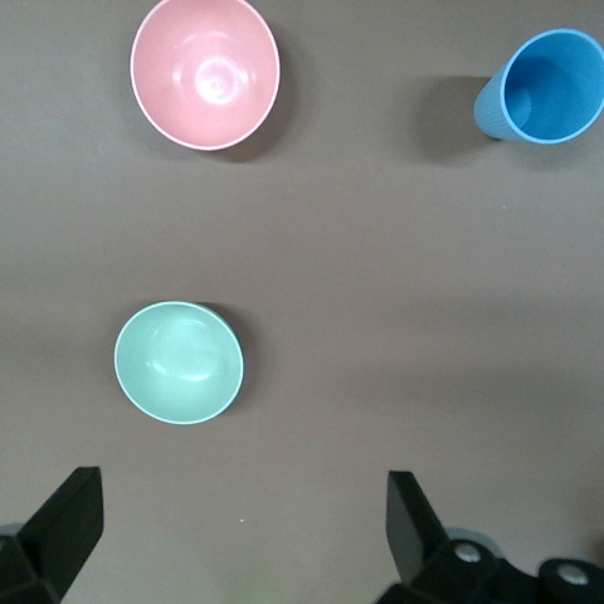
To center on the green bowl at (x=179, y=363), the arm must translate left.
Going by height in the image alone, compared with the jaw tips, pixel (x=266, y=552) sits lower.
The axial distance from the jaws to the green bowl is 39 centimeters.
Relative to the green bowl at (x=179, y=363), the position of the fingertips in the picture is lower.
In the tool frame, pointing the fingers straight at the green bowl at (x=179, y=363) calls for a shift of 10 centimeters left and 5 centimeters down.
